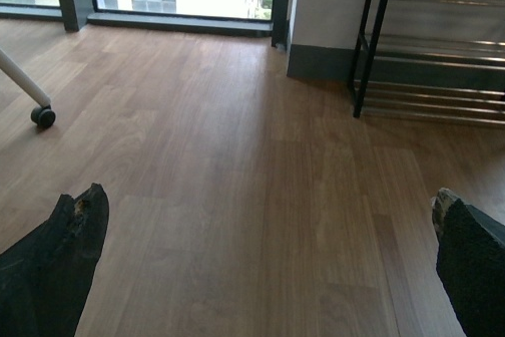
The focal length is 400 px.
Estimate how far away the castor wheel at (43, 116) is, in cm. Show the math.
Actual span ≈ 6.0 cm
Edge pixels: (35, 108), (52, 125)
Span in pixels = √((52 - 35)² + (125 - 108)²) = 24 px
Distance = focal length · actual span / span in pixels = 400 · 6.0 / 24 = 100.0 cm
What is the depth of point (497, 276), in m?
0.076
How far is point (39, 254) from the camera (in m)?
0.071
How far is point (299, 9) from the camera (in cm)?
121.2
